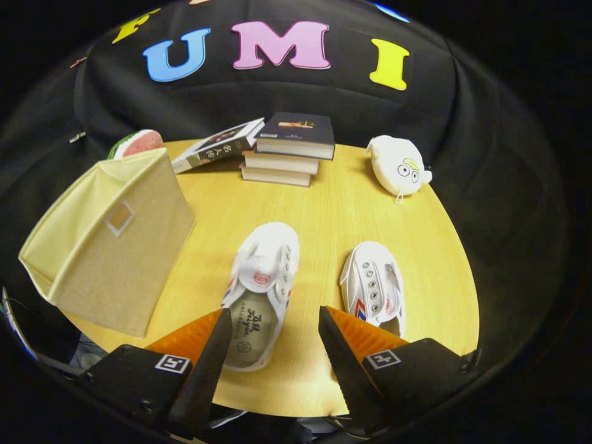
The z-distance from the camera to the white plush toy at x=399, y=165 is 0.410 m.
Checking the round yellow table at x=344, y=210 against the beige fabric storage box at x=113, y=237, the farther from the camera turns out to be the round yellow table.
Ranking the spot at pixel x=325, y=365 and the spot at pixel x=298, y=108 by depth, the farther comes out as the spot at pixel x=298, y=108.
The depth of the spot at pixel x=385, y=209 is 0.418 m.
